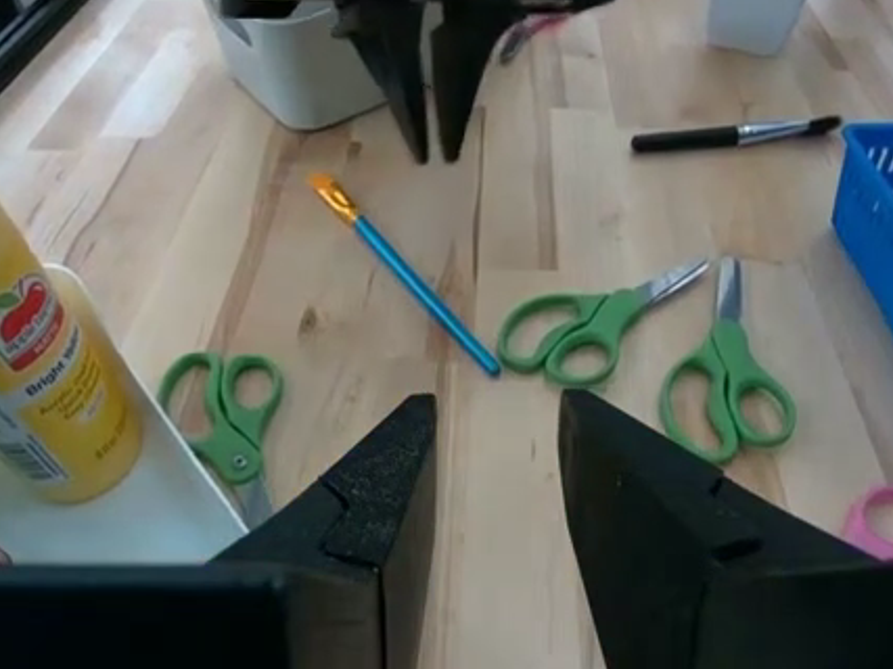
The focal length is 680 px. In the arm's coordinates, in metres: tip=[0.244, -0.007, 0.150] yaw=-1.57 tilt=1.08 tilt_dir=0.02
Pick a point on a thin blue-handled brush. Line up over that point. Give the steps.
Thin blue-handled brush: pixel (413, 283)
Going straight down, the gripper lands: below the picture
Offset right in the picture ≈ -0.028 m
Offset up in the picture ≈ 0.185 m
Picture right, in the arm's axes = (cos(yaw), sin(yaw)) = (cos(-1.57), sin(-1.57)) = (0.001, -1.000)
Picture up, in the arm's axes = (-sin(yaw), cos(yaw)) = (1.000, 0.001)
Move = offset right · picture right + offset up · picture up = -0.028 · (0.001, -1.000) + 0.185 · (1.000, 0.001) = (0.185, 0.028) m
Target = tip + move = (0.244, -0.007) + (0.185, 0.028) = (0.429, 0.021) m
Distance to move = √(0.185² + 0.028²) = 0.187 m
Already lined up (within 0.02 m)? 0.187 ≥ 0.02, so no
